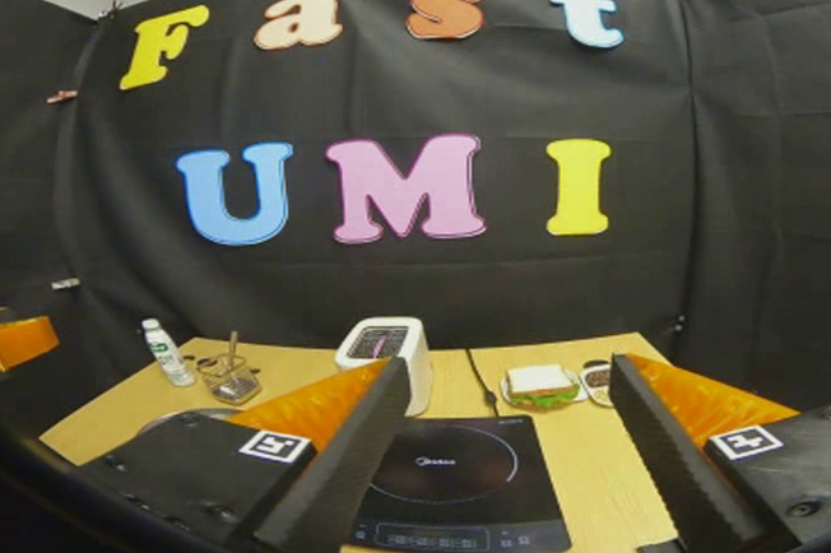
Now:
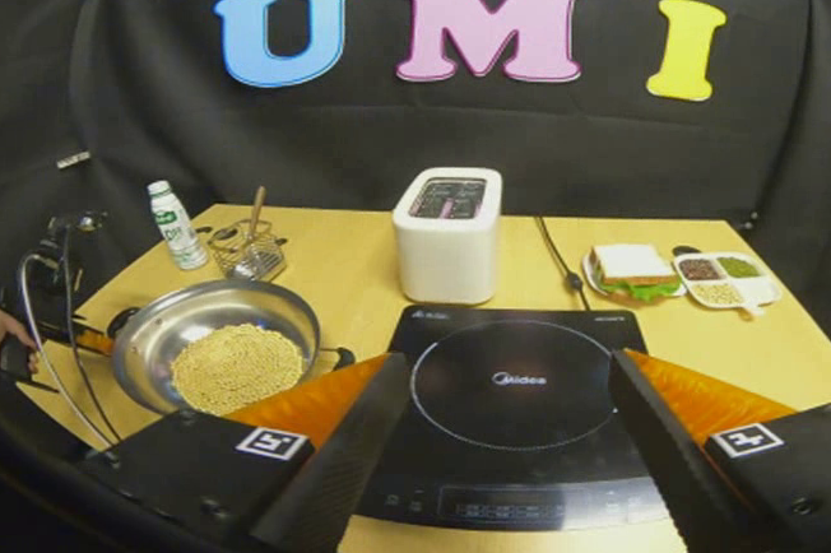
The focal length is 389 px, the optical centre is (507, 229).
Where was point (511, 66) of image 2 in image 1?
[427, 226]
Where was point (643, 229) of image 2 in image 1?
[561, 350]
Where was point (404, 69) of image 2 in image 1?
[339, 233]
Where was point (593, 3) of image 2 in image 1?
[489, 157]
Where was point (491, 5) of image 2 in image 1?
[403, 171]
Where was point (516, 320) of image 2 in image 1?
[437, 425]
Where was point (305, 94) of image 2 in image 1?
[262, 252]
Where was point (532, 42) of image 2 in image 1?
[441, 203]
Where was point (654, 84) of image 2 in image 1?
[553, 226]
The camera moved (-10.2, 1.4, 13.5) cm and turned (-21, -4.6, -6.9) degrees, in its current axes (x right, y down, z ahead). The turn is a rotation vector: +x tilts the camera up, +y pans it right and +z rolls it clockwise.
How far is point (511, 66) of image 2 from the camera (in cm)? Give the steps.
Match in image 1: (427, 226)
Lens distortion: too large to triangulate
Depth by eye ≈ 68.4 cm
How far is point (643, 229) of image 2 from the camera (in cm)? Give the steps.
Match in image 1: (561, 350)
Lens distortion: too large to triangulate
Depth by eye ≈ 70.0 cm
